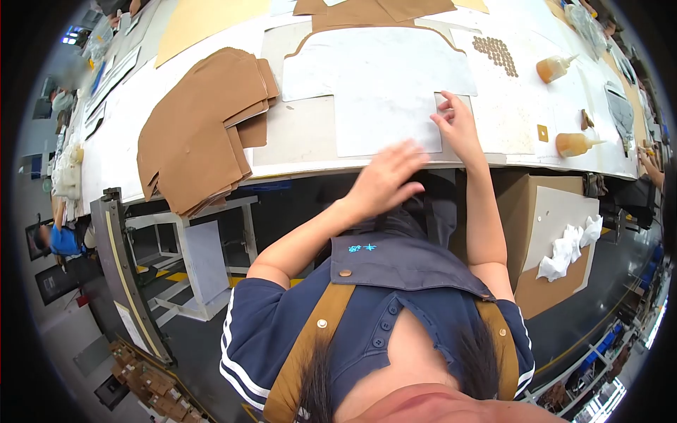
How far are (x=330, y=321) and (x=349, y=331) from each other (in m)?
0.023

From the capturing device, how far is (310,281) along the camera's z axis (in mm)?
261

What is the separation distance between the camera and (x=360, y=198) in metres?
0.355

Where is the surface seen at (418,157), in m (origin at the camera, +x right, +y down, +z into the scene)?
(0.115, -0.087, 0.340)

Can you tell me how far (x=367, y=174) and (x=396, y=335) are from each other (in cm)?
25.1

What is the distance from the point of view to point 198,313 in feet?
1.916

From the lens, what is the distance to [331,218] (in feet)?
1.234

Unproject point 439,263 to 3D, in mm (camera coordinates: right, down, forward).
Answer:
(129, 76, 286)

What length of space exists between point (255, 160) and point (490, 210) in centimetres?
46.4

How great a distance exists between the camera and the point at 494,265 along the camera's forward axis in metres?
0.320

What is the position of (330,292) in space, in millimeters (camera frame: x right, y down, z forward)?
(-22, 94, 235)

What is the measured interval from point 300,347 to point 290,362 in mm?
19

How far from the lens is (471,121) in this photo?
31.0 cm

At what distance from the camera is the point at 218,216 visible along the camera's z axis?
75.9 cm

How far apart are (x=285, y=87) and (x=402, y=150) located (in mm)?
279

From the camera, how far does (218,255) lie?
0.736m

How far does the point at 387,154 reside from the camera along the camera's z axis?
0.351m

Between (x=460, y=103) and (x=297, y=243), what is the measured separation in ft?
1.267
